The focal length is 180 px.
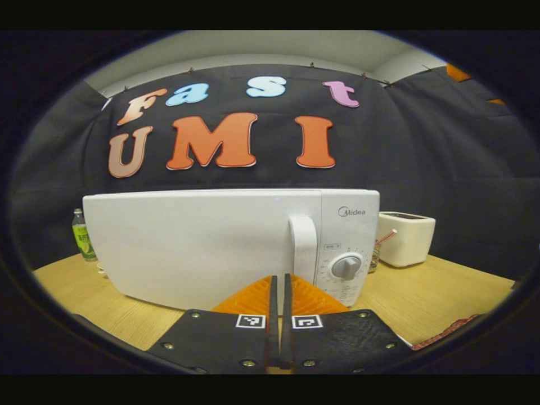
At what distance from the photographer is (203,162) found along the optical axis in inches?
25.49

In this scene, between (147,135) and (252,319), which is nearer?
(252,319)

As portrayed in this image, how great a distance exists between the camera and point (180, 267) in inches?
6.56

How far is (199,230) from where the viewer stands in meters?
0.158

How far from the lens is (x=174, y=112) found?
25.22 inches

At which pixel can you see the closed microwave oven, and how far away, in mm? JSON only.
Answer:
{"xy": [228, 247], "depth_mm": 161}

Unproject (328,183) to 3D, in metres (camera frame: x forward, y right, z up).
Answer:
(0.594, 0.202, 0.075)

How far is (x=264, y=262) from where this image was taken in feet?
0.538

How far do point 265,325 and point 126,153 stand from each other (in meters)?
0.997

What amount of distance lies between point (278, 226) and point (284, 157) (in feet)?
1.547

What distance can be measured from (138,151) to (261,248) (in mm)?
864

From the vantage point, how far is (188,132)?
0.636 metres

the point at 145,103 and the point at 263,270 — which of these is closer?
the point at 263,270

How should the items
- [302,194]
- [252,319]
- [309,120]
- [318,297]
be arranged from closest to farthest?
[252,319], [318,297], [302,194], [309,120]

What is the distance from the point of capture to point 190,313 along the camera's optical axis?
0.072 meters

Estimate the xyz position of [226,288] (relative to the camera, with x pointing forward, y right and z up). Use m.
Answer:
(0.172, -0.048, -0.106)

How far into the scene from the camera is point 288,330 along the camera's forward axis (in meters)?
0.062

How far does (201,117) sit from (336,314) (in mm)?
807
